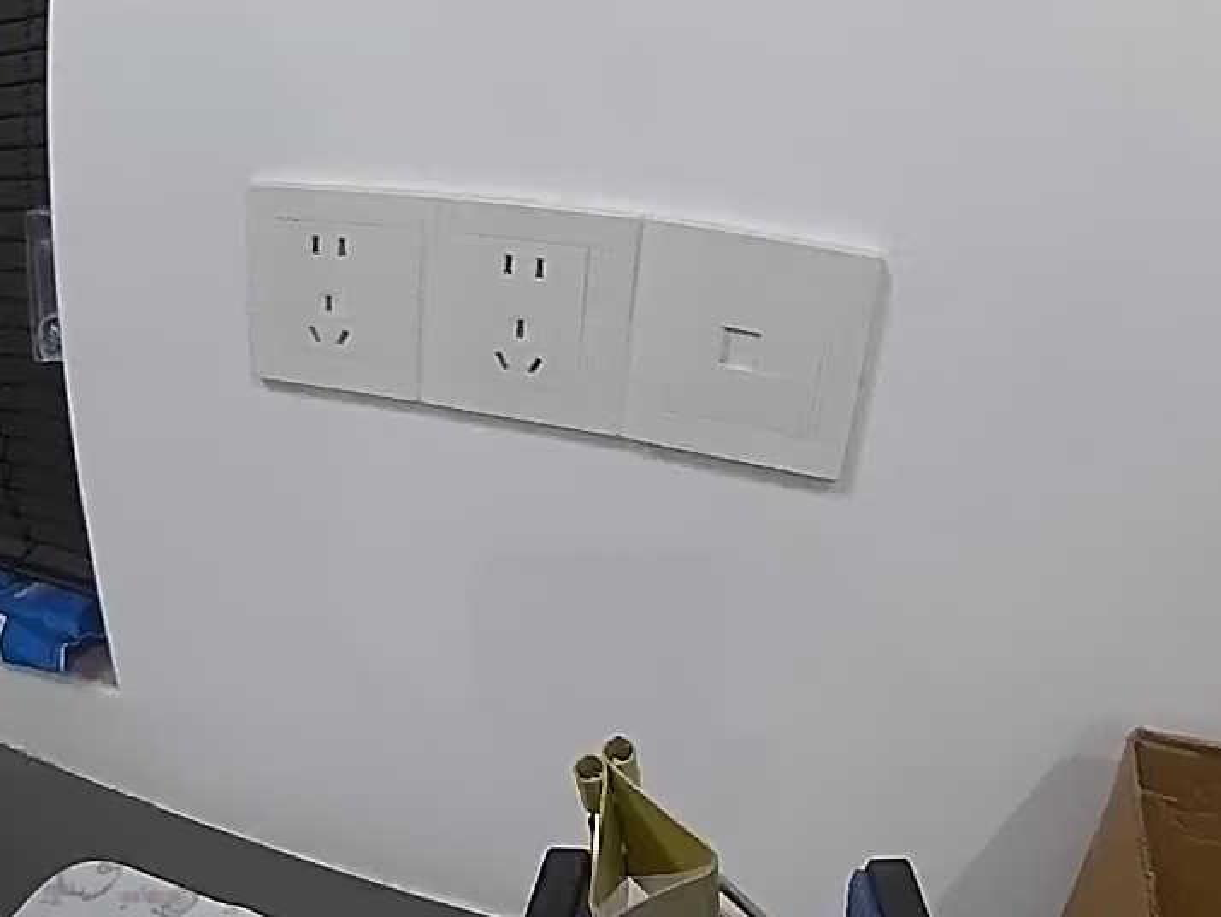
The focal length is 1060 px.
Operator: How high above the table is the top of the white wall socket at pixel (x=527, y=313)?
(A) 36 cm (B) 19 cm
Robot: (A) 36 cm
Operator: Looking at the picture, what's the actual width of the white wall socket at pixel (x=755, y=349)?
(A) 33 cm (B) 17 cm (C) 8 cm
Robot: (C) 8 cm
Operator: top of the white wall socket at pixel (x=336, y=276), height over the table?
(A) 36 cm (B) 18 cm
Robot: (A) 36 cm
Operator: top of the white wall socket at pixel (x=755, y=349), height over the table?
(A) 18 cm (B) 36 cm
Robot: (B) 36 cm
